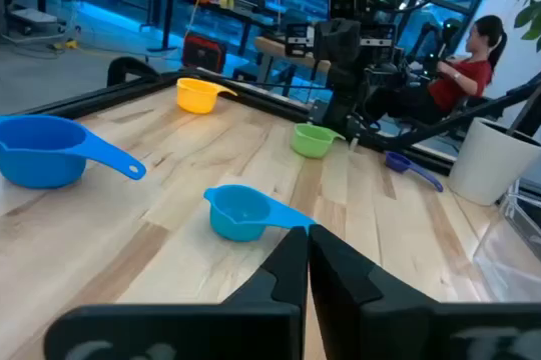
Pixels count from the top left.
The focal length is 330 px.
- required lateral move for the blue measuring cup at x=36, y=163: Left.
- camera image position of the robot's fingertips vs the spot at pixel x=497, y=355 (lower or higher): Higher.
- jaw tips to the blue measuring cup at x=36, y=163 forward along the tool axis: 0.18 m.
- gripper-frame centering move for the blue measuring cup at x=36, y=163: 0.23 m to the left, 0.03 m down.
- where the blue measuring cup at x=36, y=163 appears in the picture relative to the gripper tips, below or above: Above.
